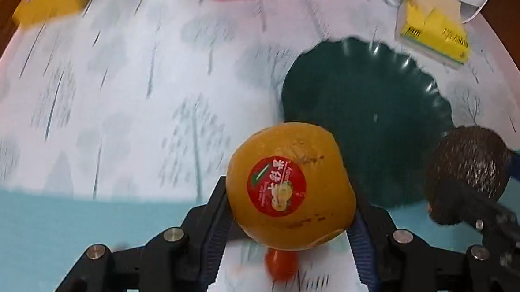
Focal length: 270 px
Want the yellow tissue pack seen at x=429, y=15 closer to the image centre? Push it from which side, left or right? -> right
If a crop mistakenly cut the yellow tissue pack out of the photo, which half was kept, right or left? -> left
